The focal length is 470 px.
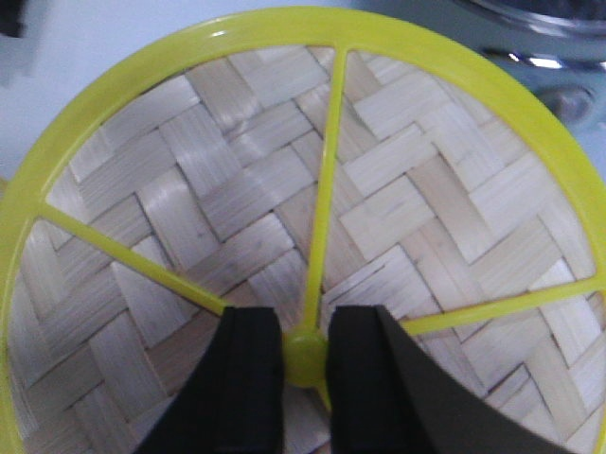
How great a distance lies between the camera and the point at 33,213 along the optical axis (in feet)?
0.471

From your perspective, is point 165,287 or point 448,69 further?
point 448,69

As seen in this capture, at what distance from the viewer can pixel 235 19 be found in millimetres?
157

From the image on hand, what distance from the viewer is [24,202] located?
0.143 metres

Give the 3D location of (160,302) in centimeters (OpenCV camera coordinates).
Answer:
(-4.0, 2.5, 13.4)

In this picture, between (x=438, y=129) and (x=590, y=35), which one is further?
(x=590, y=35)

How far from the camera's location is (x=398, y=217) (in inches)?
5.73

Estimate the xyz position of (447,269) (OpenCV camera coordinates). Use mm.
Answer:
(45, 16, 142)

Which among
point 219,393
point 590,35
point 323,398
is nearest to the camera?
point 219,393

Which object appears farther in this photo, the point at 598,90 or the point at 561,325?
the point at 598,90

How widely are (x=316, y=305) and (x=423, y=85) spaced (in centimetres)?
8.7

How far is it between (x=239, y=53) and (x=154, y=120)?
0.122ft

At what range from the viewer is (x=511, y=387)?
0.135 meters

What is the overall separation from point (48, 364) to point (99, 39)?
1.170 ft

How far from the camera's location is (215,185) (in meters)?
0.144

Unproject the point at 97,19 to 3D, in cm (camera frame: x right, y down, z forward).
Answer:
(-18.0, -17.4, 41.7)

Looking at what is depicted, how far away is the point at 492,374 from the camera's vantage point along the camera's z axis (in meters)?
0.135

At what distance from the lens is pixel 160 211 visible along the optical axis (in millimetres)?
142

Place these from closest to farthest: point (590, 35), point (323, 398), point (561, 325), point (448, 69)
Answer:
point (323, 398) < point (561, 325) < point (448, 69) < point (590, 35)

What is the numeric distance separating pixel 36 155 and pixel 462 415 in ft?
0.453

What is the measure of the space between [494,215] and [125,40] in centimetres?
37.1

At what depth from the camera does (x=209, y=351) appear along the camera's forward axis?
9.5cm

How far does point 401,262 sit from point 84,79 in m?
0.362
